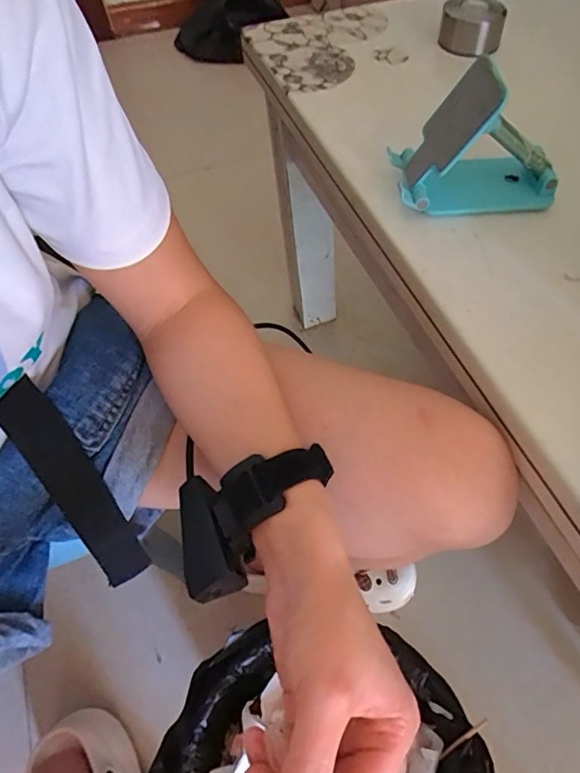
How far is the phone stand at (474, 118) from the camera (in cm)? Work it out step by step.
Endpoints: (389, 161), (550, 162)
Actual size ≈ 11.9 cm
Size in the image = √((550 - 389)² + (162 - 161)²) = 161 px
Focal length ≈ 480 px
Depth = focal length × actual size / size in the image = 480 × 11.9 / 161 = 35.5 cm
